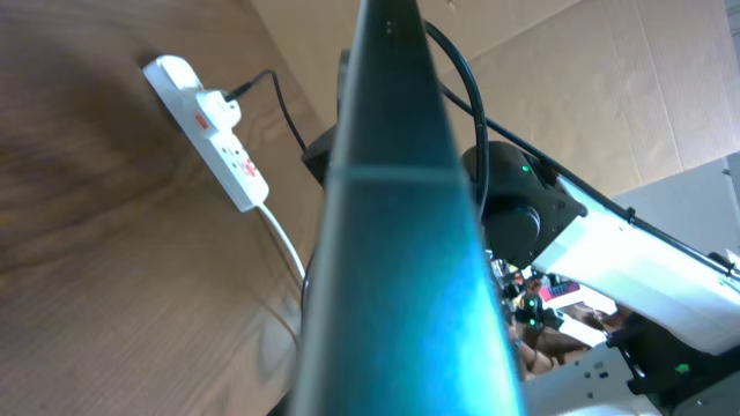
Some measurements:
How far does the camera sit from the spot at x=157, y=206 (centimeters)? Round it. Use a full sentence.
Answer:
Relative to the camera, the spot at x=157, y=206 sits at a depth of 38 centimeters.
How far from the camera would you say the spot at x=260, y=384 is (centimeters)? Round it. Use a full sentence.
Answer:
The distance from the camera to the spot at x=260, y=384 is 41 centimeters.
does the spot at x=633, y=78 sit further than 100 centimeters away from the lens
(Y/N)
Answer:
N
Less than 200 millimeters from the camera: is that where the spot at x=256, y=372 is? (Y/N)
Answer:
N
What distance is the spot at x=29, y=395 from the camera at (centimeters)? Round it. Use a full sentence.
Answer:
From the lens, the spot at x=29, y=395 is about 24 centimeters away.
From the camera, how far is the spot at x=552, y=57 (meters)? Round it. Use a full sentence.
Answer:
The spot at x=552, y=57 lies at roughly 0.73 meters from the camera.
